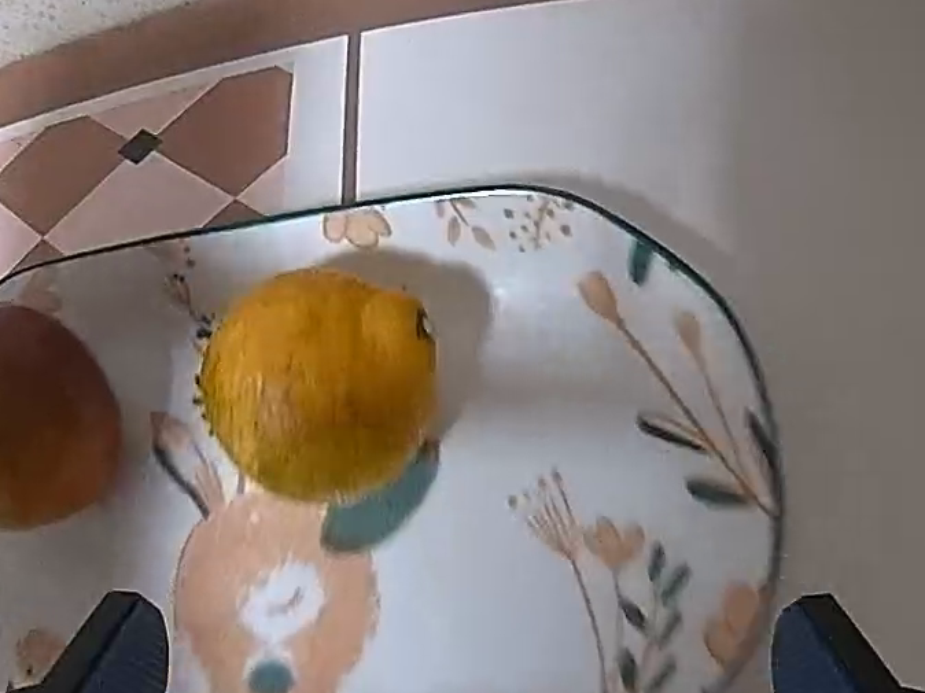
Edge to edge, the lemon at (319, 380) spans 5.6cm.
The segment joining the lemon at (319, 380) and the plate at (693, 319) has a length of 9.0cm.
